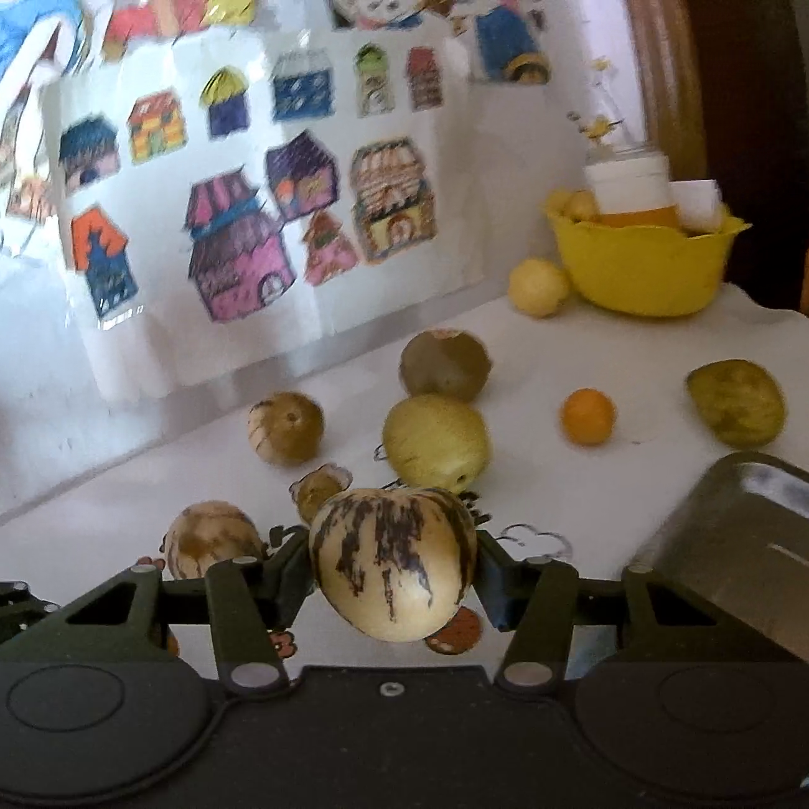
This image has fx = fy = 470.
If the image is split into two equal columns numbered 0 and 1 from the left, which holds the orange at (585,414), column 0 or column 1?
column 1
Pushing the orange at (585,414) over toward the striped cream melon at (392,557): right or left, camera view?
left
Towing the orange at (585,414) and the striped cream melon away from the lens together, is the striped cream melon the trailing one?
yes
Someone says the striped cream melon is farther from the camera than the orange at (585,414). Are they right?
no
